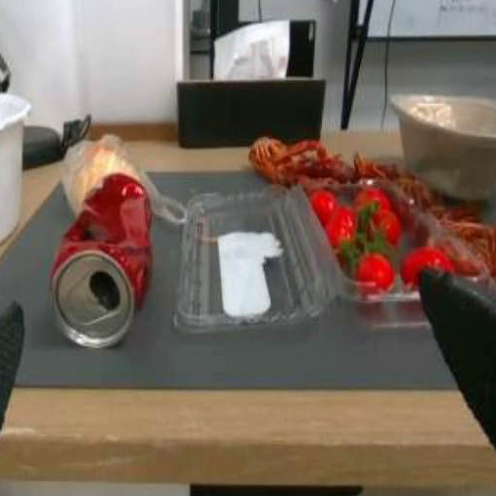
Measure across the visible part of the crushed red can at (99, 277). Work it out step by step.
Real span ~ 12.8 cm
Edges: (75, 342), (136, 180)
Apparent span = sqrt((136 - 75)**2 + (342 - 180)**2) = 173 px
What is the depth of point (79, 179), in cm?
48.6
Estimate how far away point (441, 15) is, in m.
2.568
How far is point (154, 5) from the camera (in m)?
0.785
